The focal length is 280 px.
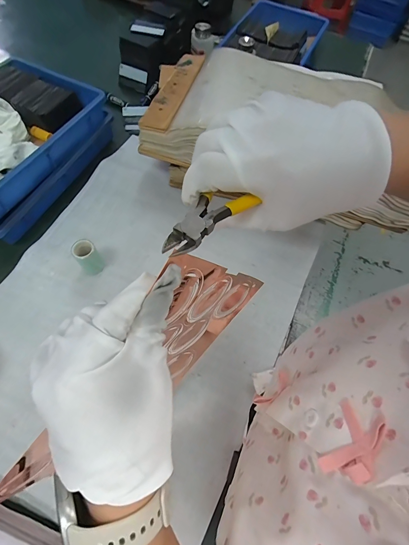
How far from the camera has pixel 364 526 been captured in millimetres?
158

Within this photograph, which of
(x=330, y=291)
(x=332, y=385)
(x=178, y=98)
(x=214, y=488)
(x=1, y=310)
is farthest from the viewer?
(x=330, y=291)

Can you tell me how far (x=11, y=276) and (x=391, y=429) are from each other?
58.1cm

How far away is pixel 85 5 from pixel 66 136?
82.3cm

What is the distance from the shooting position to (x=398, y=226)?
1.711ft

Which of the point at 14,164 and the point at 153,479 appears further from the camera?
the point at 14,164

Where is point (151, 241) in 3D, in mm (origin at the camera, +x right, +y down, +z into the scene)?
(-105, -61, 556)

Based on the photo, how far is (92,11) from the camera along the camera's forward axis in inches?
38.88

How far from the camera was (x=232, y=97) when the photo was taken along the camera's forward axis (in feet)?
1.78

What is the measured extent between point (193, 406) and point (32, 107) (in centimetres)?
63.6

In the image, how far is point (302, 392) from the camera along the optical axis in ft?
0.77

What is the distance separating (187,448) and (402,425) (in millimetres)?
320

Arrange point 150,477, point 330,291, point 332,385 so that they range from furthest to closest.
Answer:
1. point 330,291
2. point 332,385
3. point 150,477

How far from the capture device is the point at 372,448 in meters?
0.18

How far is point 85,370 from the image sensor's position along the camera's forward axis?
135 mm

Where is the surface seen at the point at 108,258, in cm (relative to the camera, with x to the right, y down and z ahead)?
(-18.5, -2.6, 54.6)

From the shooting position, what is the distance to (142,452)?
0.14 m

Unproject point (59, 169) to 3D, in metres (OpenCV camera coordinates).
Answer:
(-0.288, -0.205, 0.562)

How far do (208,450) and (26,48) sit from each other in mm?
1170

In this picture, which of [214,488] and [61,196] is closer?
[214,488]

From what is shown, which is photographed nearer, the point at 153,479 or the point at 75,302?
the point at 153,479

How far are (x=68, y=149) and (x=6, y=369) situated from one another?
41.5cm

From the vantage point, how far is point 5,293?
49.2cm
